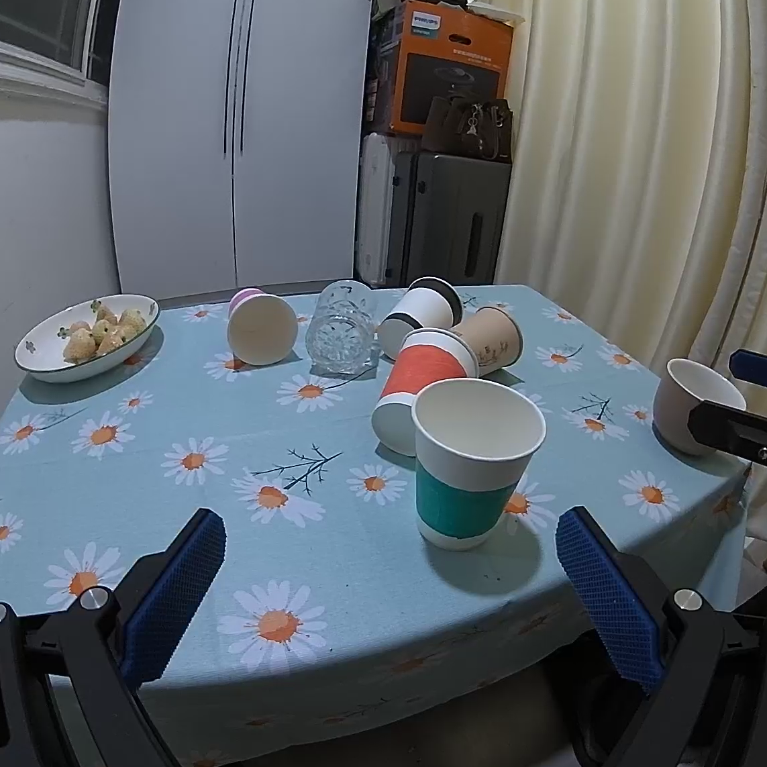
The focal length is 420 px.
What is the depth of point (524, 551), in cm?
25.5
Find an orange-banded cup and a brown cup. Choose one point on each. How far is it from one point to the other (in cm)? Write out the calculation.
Orange-banded cup: at (433, 353), depth ≈ 33.3 cm
Brown cup: at (493, 335), depth ≈ 40.1 cm
Offset across the image ≈ 7.2 cm
Depth offset = 40.1 − 33.3 = 6.8 cm
Straight-line distance = √(offset across the image² + depth offset²) = √(7.2² + 6.8²) = 9.9 cm
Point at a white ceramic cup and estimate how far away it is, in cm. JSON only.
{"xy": [672, 411], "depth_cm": 33.7}
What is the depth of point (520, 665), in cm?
35.8
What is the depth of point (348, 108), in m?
1.331
